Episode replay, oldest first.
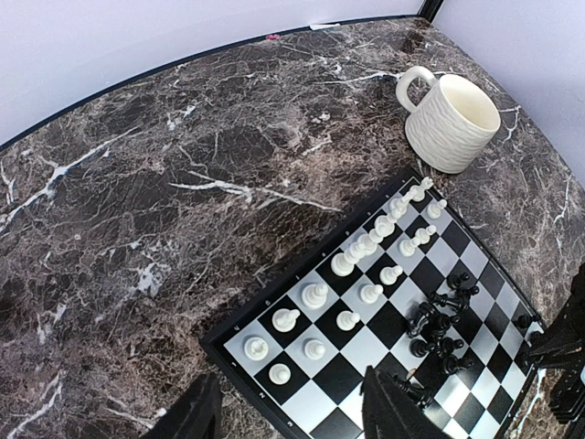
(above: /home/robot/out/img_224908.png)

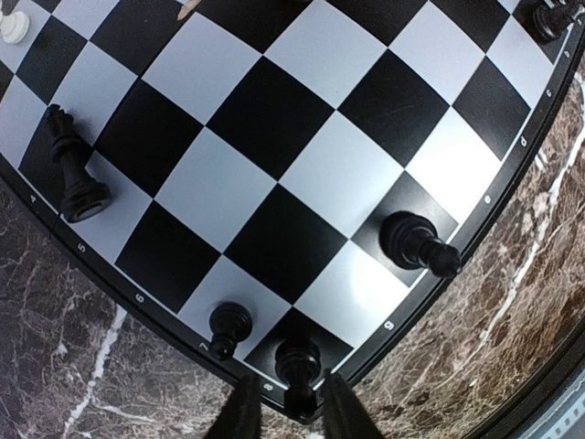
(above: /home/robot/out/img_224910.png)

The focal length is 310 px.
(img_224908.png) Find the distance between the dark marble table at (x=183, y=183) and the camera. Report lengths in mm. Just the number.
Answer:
292
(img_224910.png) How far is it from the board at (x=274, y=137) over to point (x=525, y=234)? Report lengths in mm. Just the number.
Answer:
131
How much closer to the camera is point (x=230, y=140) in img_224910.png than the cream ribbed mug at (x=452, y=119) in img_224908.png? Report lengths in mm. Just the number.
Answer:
189
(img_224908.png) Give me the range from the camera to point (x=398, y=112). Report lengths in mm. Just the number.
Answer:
389
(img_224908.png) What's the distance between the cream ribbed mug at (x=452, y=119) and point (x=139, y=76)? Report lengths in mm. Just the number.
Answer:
384
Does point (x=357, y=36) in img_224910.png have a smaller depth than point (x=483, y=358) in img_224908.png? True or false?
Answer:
True.
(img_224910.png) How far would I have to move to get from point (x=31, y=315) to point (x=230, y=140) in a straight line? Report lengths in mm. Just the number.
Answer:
151
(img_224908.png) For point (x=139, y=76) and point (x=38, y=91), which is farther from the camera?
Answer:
point (x=139, y=76)
